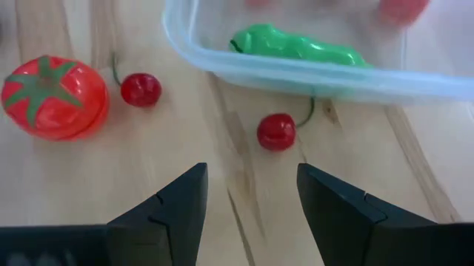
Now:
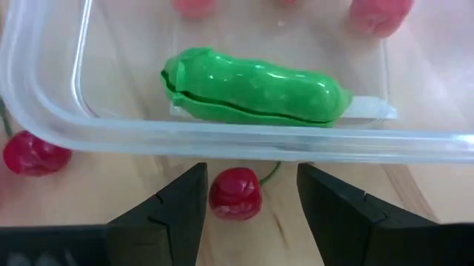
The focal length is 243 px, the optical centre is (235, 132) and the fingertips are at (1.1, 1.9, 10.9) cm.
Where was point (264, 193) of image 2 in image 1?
[297, 136]
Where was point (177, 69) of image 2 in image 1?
[245, 37]
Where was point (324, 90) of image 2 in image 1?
[351, 60]
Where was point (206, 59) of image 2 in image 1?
[266, 31]
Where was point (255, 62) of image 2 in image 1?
[301, 36]
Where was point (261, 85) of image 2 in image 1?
[305, 53]
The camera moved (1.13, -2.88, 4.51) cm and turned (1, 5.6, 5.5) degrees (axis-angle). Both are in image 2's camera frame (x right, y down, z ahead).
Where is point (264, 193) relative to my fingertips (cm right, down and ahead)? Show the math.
Same point in image 1: (297, 136)
Lens distortion: small
With the camera's turn undone = (297, 136) rotated by (-1, -5.6, -5.5) degrees = (273, 135)
Parallax in y = 135 - 193 = -58 px
Pixels from centre = 135 - 132 = 3 px
Depth = (focal length * move down - pixels from centre * move ahead) / parallax = (243 * (-2.88) - 3 * 4.51) / (-58) = (-699.84 - 13.53) / (-58) = -713.37 / (-58) = 12.3 cm
Right of the camera = (x - centre x) * depth / focal length = (264 - 235) * 12.3 / 243 = 1.5 cm
Down from the camera = (y - centre y) * depth / focal length = (193 - 132) * 12.3 / 243 = 3.1 cm
Offset = (right, down, depth) - fingertips = (1.5, 3.1, 12.3) - (1.1, 1.9, 10.9) = (0.4, 1.2, 1.4) cm
Between the fingers? maybe
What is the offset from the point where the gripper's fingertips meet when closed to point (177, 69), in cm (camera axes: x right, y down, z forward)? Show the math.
Same point in image 1: (245, 37)
Lens distortion: small
With the camera's turn undone = (245, 37) rotated by (-1, -5.6, -5.5) degrees = (212, 42)
Parallax in x = 212 - 177 = 35 px
Pixels from centre = 212 - 235 = -23 px
Depth = (focal length * move right - pixels from centre * move ahead) / parallax = (243 * 1.13 - (-23) * 4.51) / 35 = (274.59 - (-103.73)) / 35 = 378.32 / 35 = 10.8 cm
Right of the camera = (x - centre x) * depth / focal length = (177 - 235) * 10.8 / 243 = -2.6 cm
Down from the camera = (y - centre y) * depth / focal length = (69 - 132) * 10.8 / 243 = -2.8 cm
Offset = (right, down, depth) - fingertips = (-2.6, -2.8, 10.8) - (1.1, 1.9, 10.9) = (-3.7, -4.7, -0.1) cm
Between the fingers? no
